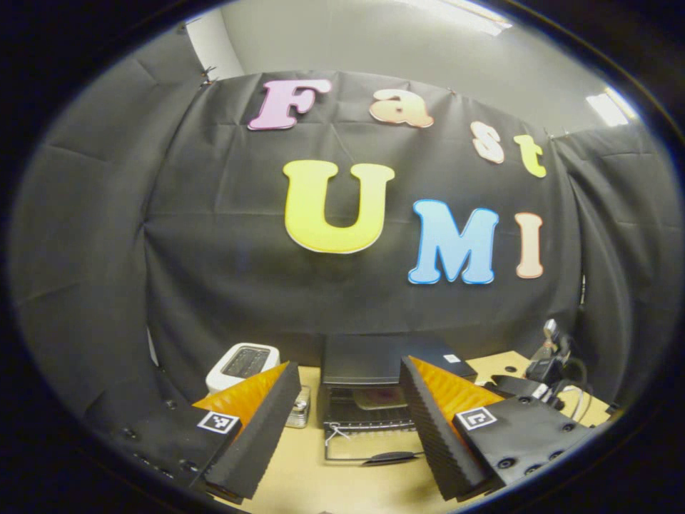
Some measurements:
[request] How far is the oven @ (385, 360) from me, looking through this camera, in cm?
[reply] 46.3 centimeters
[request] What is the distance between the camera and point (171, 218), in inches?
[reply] 24.8 inches
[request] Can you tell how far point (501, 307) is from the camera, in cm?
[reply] 75.5 centimeters
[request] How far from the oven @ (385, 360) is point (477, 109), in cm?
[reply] 121.9 centimeters
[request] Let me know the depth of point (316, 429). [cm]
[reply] 39.5 centimeters
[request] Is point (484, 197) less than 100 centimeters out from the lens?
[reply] yes
